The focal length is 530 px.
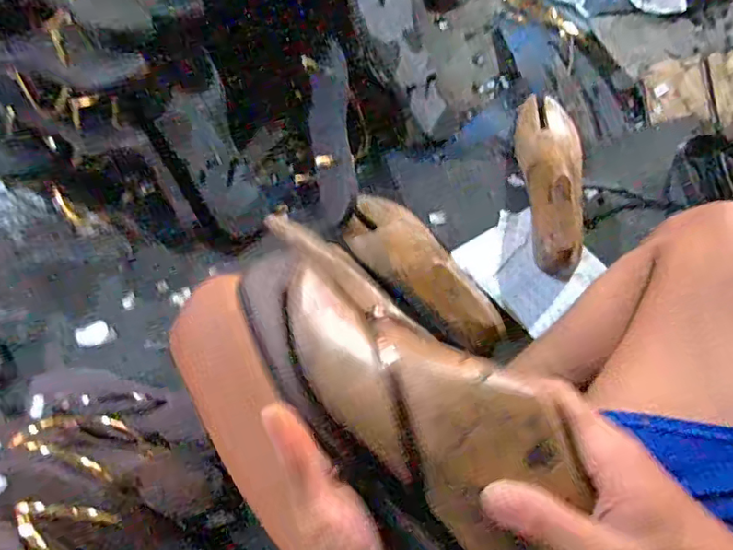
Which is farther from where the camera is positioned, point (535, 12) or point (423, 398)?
point (535, 12)

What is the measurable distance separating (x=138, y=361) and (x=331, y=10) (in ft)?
1.550

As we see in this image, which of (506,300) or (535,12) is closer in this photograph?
(506,300)

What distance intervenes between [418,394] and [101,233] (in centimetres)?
57.1

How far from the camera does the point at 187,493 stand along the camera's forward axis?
0.592 meters

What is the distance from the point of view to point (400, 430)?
0.888 ft

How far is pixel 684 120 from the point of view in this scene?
0.660 metres

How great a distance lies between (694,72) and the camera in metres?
0.675

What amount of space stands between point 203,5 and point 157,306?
1.145ft

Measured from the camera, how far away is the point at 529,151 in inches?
24.66

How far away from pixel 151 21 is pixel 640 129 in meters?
0.591

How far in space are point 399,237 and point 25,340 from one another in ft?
1.527

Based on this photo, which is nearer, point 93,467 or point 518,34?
point 93,467

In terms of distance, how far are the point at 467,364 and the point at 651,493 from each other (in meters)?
0.114

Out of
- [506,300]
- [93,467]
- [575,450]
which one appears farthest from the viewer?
[506,300]

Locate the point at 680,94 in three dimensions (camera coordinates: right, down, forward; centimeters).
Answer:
(40.3, -23.1, 66.7)

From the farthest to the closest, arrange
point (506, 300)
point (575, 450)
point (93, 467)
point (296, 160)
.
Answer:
point (296, 160)
point (506, 300)
point (93, 467)
point (575, 450)

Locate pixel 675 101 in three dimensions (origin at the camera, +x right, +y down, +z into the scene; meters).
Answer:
(0.395, -0.221, 0.664)

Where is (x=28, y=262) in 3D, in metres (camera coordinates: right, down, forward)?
(-0.423, -0.015, 0.694)

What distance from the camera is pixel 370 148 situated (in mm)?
682

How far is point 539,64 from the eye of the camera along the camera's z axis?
0.694 m

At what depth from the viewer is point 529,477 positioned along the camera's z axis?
26.5cm

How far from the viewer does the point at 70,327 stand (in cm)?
66.3
